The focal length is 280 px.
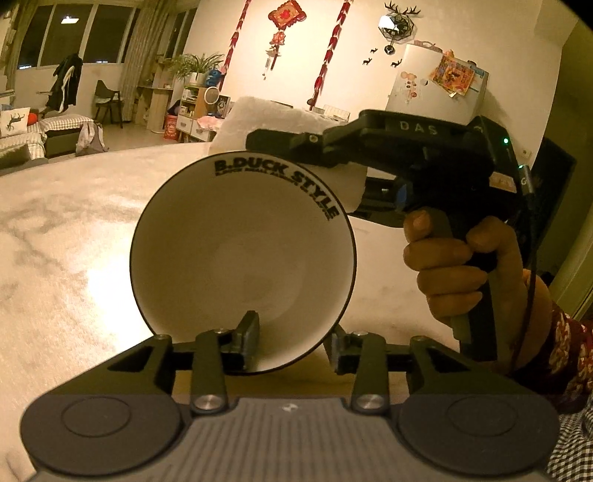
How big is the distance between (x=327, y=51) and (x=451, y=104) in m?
1.364

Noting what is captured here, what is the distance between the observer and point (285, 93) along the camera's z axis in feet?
8.715

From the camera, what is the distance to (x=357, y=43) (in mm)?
2085

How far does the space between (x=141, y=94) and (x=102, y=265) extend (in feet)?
15.685

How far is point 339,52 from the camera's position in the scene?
87.07 inches

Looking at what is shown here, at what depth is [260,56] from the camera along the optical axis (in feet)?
8.505

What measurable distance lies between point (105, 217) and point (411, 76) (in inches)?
102.71

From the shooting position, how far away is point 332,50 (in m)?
2.230

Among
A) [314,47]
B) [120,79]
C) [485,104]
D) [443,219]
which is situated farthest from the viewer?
[120,79]

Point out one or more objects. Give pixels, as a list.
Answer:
- marble table (66, 259)

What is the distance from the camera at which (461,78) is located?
166.5 centimetres

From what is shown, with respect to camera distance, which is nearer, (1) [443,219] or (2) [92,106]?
(1) [443,219]

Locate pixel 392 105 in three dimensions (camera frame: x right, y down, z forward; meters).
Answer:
(0.930, -1.344, 2.049)

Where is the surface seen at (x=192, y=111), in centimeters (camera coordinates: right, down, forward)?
(-120.5, -184.6, 299.5)

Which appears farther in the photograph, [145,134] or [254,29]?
[145,134]

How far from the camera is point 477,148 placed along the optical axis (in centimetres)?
11.6

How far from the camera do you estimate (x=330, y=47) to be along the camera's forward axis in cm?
221.8

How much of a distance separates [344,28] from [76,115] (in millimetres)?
3163
